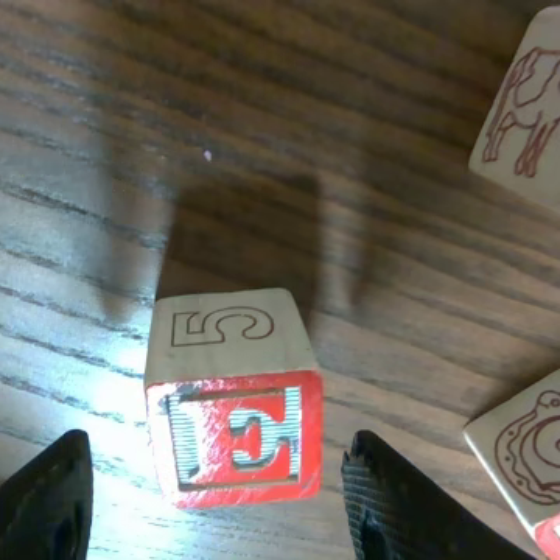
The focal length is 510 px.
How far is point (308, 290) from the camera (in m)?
0.111
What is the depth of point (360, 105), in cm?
9.4
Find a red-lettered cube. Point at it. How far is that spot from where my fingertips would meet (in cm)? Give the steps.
Where the fingertips would meet: at (210, 459), depth ≈ 9.5 cm
Red-lettered cube: at (234, 381), depth ≈ 8.4 cm
Ahead = object depth - fingertip depth = 8.4 - 9.5 = -1.1 cm
Right of the fingertips ≈ 0.4 cm
Down from the fingertips ≈ -1.7 cm
Distance = √(ahead² + right² + down²) = √((-1.1)² + 0.4² + (-1.7)²) = 2.1 cm
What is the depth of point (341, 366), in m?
0.120
